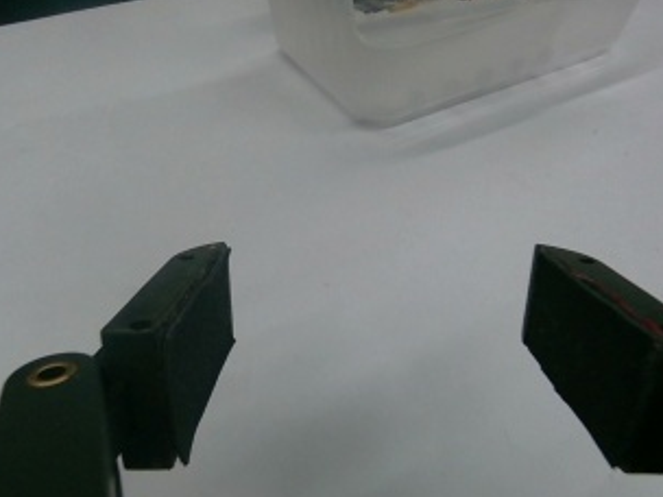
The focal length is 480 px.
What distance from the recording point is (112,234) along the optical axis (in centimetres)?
21.7

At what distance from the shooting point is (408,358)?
6.82 inches

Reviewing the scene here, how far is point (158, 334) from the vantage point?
2.70 inches

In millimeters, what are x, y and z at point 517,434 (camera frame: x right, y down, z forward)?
(61, 61, 154)

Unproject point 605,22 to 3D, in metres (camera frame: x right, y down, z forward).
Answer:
(0.177, -0.146, 0.303)

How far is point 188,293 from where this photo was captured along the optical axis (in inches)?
3.19

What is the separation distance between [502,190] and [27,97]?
0.290 metres

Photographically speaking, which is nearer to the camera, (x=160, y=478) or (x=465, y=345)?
(x=160, y=478)

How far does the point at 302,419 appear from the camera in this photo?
15.9cm

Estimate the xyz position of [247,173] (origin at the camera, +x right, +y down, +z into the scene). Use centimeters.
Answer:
(-4.3, -3.9, 24.5)

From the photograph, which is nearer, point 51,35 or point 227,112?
point 227,112

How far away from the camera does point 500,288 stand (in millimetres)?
194

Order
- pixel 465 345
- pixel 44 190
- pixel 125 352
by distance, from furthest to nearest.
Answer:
pixel 44 190
pixel 465 345
pixel 125 352

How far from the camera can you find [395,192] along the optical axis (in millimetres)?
234

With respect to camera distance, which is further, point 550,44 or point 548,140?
point 550,44

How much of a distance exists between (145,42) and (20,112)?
4.13 inches

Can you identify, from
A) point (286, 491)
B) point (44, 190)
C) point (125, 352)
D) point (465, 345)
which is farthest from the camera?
point (44, 190)

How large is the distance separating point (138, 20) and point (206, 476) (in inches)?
13.91

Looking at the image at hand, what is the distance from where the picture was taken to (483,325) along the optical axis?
0.598 feet

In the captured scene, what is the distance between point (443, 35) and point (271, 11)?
12.3cm

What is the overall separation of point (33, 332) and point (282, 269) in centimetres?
9.9

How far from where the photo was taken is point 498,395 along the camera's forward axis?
164 millimetres

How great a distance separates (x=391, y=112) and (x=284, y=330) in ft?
0.468
